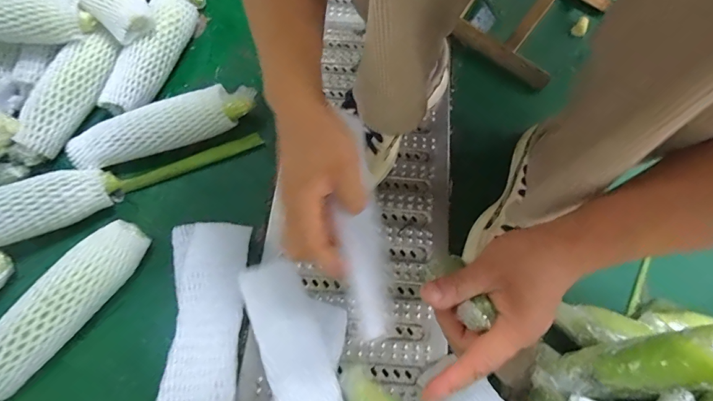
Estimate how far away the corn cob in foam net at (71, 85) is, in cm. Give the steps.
Edges: (108, 32), (18, 158)
True size: about 22.3 cm
Apparent size = sqrt((108 - 18)^2 + (158 - 32)^2) = 155 px
Focal length: about 380 px
Depth = focal length * true size / apparent size = 380 * 22.3 / 155 = 54.7 cm
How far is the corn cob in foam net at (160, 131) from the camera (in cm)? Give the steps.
Edges: (66, 154), (255, 99)
True size: about 27.8 cm
Apparent size = sqrt((255 - 66)^2 + (154 - 99)^2) = 197 px
Depth = focal length * true size / apparent size = 380 * 27.8 / 197 = 53.6 cm
